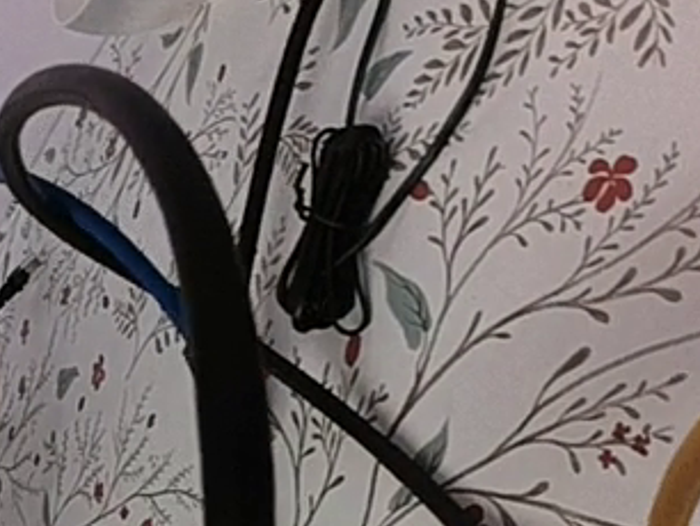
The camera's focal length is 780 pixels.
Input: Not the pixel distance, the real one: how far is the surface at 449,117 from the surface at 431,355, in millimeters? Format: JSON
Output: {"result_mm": 68}
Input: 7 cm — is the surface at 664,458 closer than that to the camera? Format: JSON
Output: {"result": false}
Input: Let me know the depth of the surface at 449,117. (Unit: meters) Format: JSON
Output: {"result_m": 0.221}
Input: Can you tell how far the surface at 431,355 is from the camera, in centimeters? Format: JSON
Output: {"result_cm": 20.5}
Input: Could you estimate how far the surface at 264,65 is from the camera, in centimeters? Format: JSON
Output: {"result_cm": 31.0}
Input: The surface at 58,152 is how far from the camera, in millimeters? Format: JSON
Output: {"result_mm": 508}
